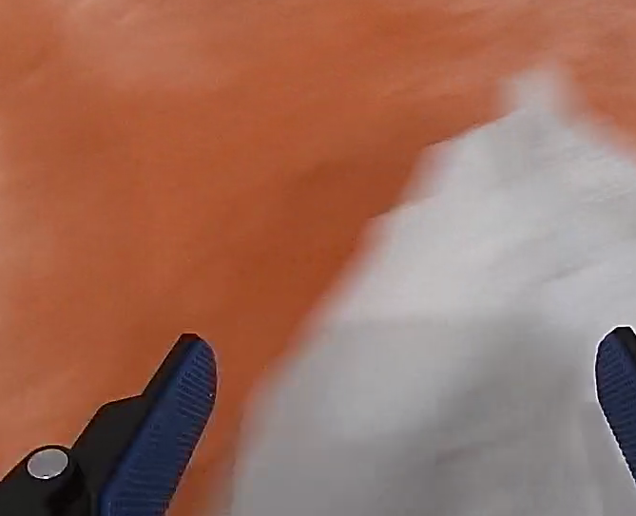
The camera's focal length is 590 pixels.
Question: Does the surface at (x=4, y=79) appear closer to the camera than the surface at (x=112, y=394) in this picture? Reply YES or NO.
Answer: NO

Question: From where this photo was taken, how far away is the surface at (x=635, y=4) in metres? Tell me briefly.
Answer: The surface at (x=635, y=4) is at a depth of 0.40 metres.

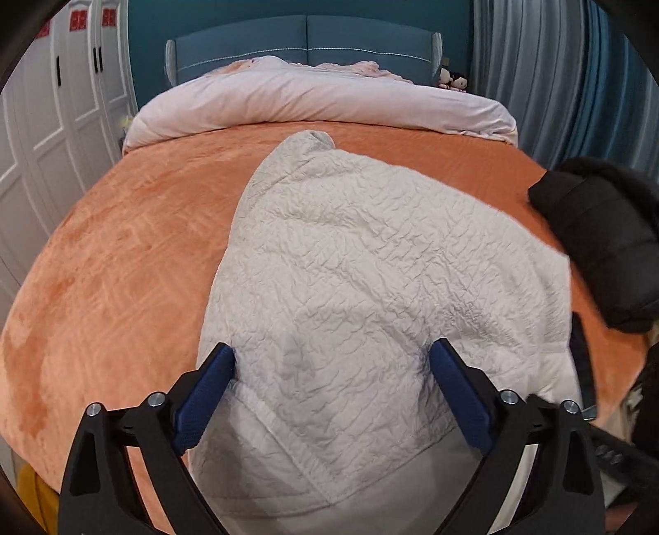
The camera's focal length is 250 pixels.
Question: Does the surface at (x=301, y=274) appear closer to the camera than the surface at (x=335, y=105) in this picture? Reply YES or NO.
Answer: YES

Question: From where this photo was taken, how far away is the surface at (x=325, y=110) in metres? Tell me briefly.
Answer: The surface at (x=325, y=110) is at a depth of 0.73 metres.

